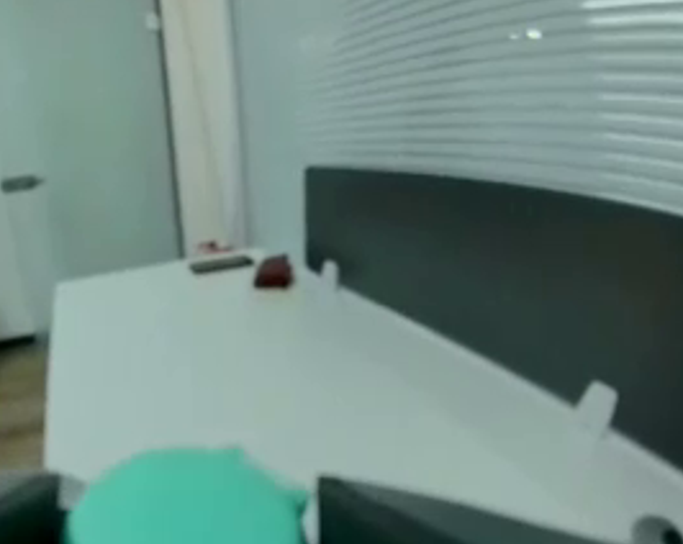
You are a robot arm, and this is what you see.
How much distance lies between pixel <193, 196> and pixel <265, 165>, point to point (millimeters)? around 1304 millimeters
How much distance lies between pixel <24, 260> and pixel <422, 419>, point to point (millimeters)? around 2013 millimeters
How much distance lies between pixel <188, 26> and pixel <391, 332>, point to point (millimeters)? around 2010 millimeters
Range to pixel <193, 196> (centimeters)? around 217.5 centimeters
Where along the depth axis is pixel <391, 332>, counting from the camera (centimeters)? around 67.6 centimeters
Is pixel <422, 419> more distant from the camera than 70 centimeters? no
